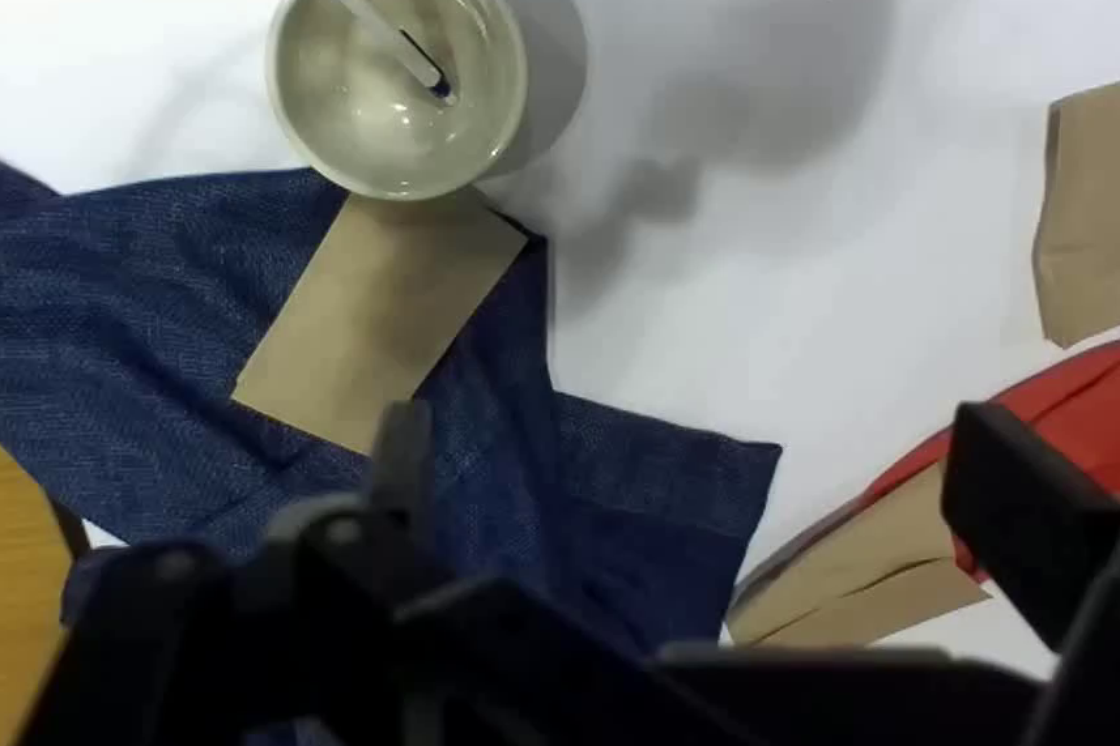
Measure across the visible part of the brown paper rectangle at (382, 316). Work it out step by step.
Physical size ≈ 9.7 cm
Endpoints: (309, 263), (439, 357)
Apparent size = sqrt((439 - 309)^2 + (357 - 263)^2) = 160 px
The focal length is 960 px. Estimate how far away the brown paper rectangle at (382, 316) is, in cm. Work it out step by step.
Distance from the camera = focal length * physical size / apparent size = 960 * 9.7 / 160 = 58.2 cm
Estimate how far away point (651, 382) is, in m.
0.639
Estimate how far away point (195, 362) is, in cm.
57.6
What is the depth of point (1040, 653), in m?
0.779
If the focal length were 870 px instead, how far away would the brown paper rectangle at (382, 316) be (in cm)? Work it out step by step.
Distance from the camera = focal length * physical size / apparent size = 870 * 9.7 / 160 = 52.7 cm
